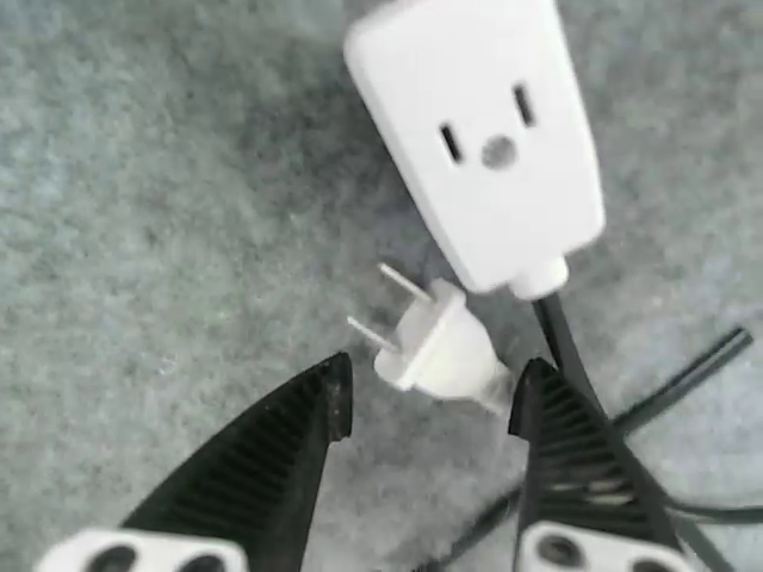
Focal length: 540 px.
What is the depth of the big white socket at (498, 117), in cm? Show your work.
True size ≈ 2.9 cm
Edge pixels: (397, 167), (576, 80)
Size in pixels = √((576 − 397)² + (167 − 80)²) = 199 px
Depth = focal length × true size ÷ size in pixels = 540 × 2.9 ÷ 199 = 7.9 cm
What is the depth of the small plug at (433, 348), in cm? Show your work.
True size ≈ 2.3 cm
Edge pixels: (419, 390), (455, 285)
Size in pixels = √((455 − 419)² + (390 − 285)²) = 111 px
Depth = focal length × true size ÷ size in pixels = 540 × 2.3 ÷ 111 = 11.2 cm
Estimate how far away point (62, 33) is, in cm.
9.5
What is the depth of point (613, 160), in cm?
10.6
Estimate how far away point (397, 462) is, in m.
0.14
